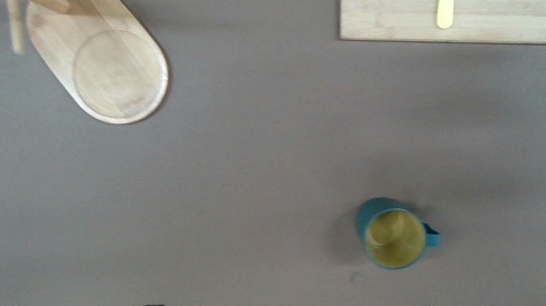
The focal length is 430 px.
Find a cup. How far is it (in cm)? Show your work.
Position in the image: (396, 238)
Endpoints: (359, 209), (419, 258)
Apparent size = √((419 − 359)² + (258 − 209)²) = 77 px
Actual size ≈ 11.2 cm
Depth = focal length × actual size ÷ apparent size = 430 × 11.2 ÷ 77 = 62.5 cm
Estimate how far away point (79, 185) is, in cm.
61.8
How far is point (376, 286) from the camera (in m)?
0.661
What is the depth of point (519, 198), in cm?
66.0
